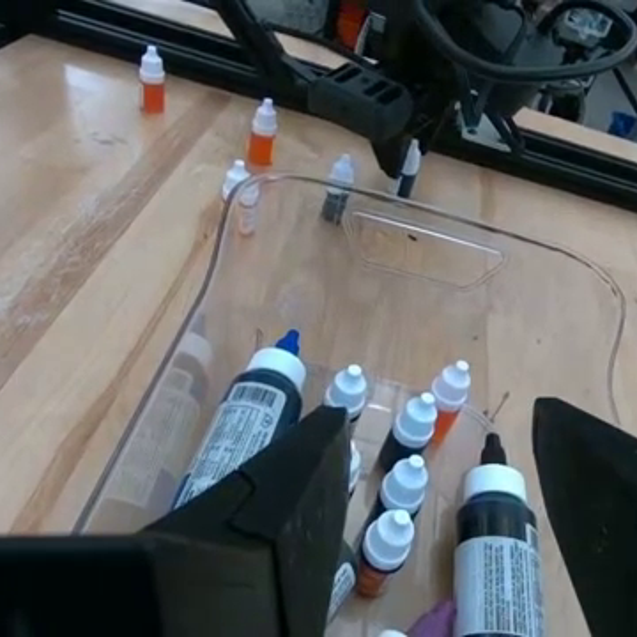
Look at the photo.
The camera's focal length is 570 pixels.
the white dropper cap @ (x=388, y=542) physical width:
0.02 m
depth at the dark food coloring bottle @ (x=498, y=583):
0.20 m
